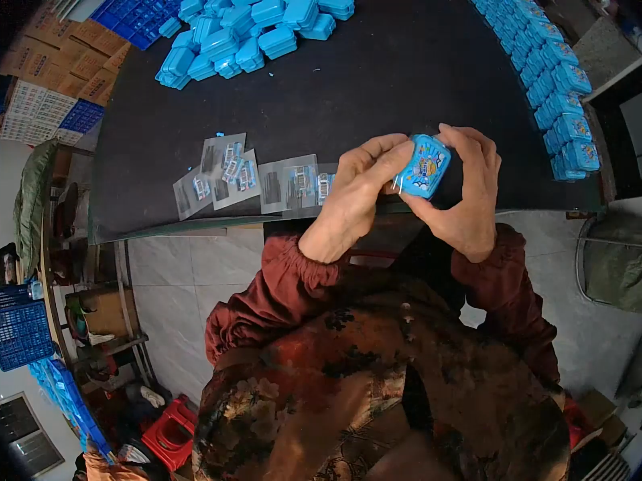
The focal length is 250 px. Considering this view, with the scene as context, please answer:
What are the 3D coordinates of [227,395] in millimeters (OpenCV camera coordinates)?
(-78, 126, 162)

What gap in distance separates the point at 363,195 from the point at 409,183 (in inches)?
2.05

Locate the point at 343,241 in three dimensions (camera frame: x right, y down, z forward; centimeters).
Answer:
(2.1, 0.1, 23.9)

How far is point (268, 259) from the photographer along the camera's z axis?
269 millimetres

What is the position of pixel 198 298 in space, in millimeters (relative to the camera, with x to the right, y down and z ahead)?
(-665, 305, 1187)

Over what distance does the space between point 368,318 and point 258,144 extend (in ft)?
0.930

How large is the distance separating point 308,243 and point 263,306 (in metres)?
0.094

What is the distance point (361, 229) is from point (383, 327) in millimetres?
103

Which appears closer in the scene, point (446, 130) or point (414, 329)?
point (446, 130)

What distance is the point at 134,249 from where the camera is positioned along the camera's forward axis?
50.92 inches

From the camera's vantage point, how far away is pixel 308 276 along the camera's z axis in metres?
0.253

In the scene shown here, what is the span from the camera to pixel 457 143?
16.8 centimetres

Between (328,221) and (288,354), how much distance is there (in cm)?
12.9

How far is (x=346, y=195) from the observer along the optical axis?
0.207m

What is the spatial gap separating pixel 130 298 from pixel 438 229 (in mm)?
1887

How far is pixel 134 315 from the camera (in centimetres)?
131.2

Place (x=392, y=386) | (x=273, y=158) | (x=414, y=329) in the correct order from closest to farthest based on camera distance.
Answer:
(x=392, y=386) → (x=414, y=329) → (x=273, y=158)

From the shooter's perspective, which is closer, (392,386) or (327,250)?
(392,386)

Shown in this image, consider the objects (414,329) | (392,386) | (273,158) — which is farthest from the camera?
(273,158)

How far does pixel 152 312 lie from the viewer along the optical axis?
4.204 feet

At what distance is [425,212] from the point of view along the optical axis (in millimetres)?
220

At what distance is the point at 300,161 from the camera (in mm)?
326

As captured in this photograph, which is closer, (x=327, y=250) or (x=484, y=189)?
(x=484, y=189)
